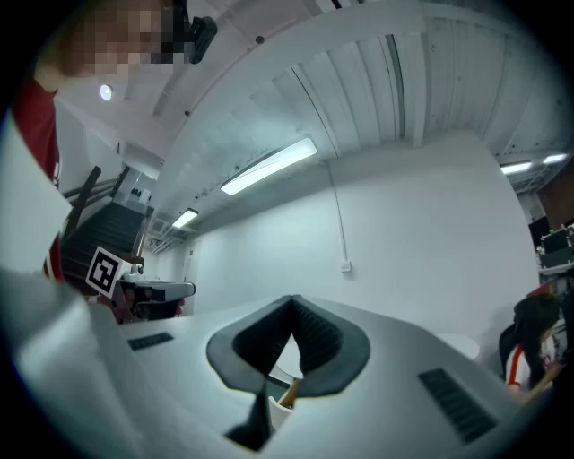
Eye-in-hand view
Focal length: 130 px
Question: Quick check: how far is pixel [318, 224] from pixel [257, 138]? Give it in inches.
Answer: 45.5in.

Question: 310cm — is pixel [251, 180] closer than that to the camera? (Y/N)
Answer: Y.

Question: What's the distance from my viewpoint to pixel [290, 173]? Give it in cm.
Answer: 184.9cm.

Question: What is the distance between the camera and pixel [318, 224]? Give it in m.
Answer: 1.394m.

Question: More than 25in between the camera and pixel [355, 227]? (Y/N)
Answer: Y.

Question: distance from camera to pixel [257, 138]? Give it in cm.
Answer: 131.0cm.

